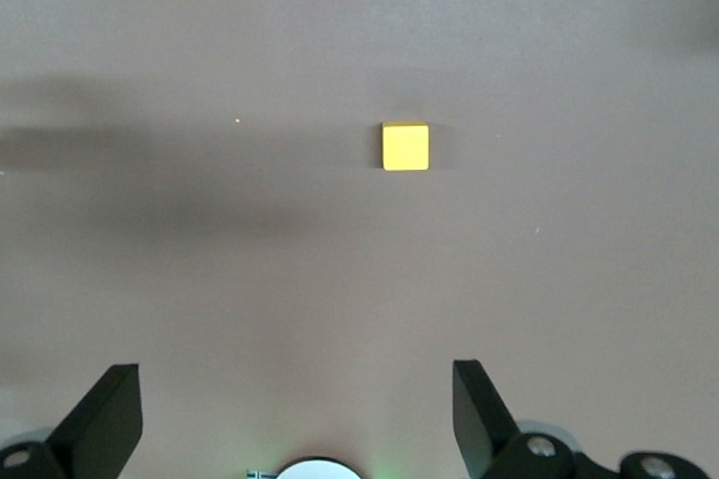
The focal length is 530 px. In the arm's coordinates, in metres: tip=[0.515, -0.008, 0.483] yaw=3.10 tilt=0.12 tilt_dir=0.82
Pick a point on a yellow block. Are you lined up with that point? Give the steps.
Yellow block: at (406, 138)
Where the gripper would land: (351, 144)
Offset right in the image ≈ 0.063 m
Offset up in the image ≈ 0.013 m
Image right, in the arm's axes = (cos(yaw), sin(yaw)) = (cos(3.10), sin(3.10)) = (-0.999, 0.042)
Image up, in the arm's axes = (-sin(yaw), cos(yaw)) = (-0.042, -0.999)
Move = offset right × image right + offset up × image up = 0.063 × (-0.999, 0.042) + 0.013 × (-0.042, -0.999) = (-0.063, -0.010) m
Target = tip + move = (0.515, -0.008) + (-0.063, -0.010) = (0.452, -0.018) m
Distance to move = √((-0.063)² + (-0.010)²) = 0.064 m
Lined up (within 0.02 m)? 0.064 ≥ 0.02, so no
